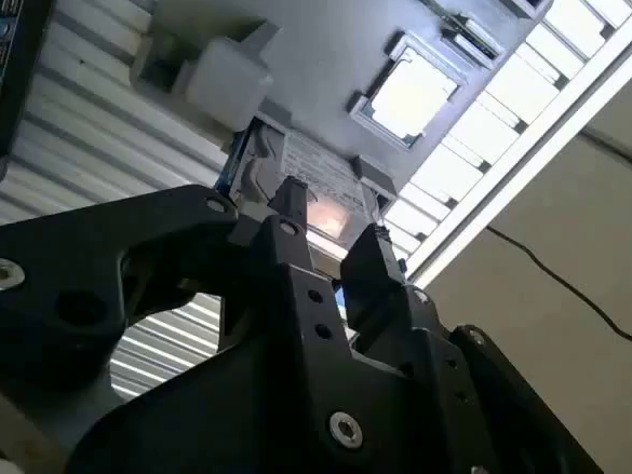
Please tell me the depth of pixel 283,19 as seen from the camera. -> 282 mm
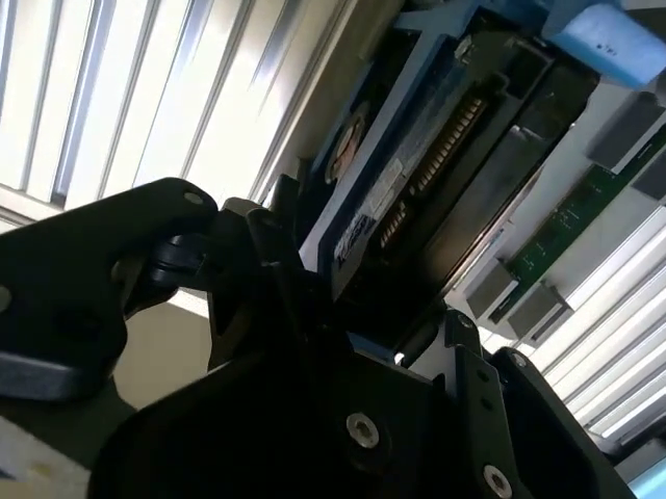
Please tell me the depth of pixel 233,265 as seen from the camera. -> 104 mm
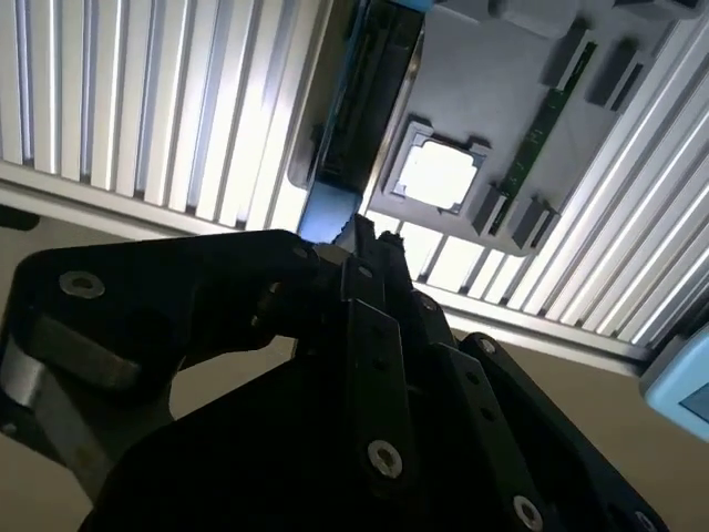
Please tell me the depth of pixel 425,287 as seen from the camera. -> 382 mm
